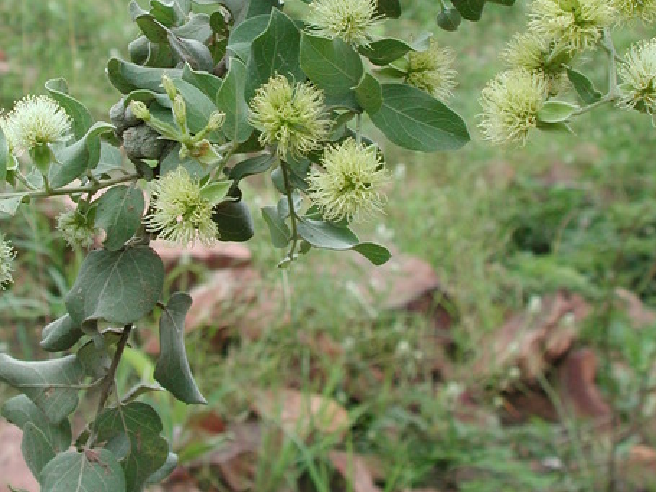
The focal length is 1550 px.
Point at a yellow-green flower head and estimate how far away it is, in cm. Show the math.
Pixel: (571, 7)
Edge pixels: (529, 16), (613, 2)
Apparent size = sqrt((613 - 529)^2 + (16 - 2)^2) = 85 px
True size: about 4.0 cm
Depth = focal length * true size / apparent size = 1550 * 4.0 / 85 = 72.9 cm
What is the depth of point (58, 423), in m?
0.811
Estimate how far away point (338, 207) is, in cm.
74.1
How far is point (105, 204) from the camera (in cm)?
76.2
